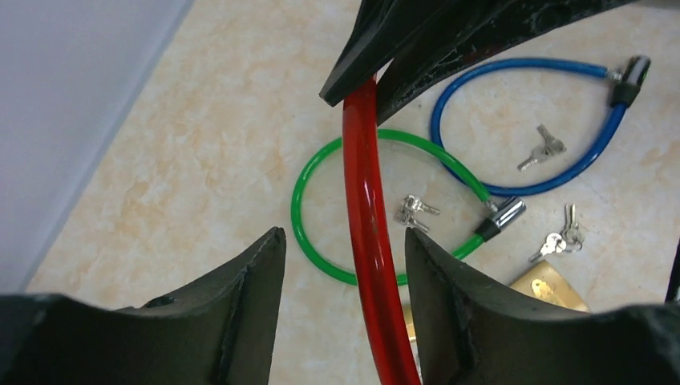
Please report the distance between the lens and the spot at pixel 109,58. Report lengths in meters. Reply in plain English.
From the viewpoint of this photo, the spot at pixel 109,58 is 0.489m away.
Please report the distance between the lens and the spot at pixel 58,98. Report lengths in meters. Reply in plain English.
From the viewpoint of this photo, the spot at pixel 58,98 is 0.447m away.
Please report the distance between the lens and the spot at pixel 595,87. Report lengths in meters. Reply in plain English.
From the viewpoint of this photo, the spot at pixel 595,87 is 0.413m away.
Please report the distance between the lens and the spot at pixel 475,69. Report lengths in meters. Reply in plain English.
From the viewpoint of this photo, the spot at pixel 475,69 is 0.435m away.
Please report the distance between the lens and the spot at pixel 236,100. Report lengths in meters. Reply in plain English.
From the viewpoint of this photo, the spot at pixel 236,100 is 0.486m away.
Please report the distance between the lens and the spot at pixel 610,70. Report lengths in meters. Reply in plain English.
From the viewpoint of this photo, the spot at pixel 610,70 is 0.415m away.
